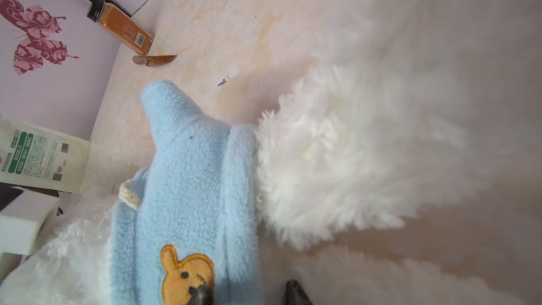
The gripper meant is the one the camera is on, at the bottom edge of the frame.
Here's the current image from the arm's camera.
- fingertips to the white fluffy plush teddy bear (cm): 7
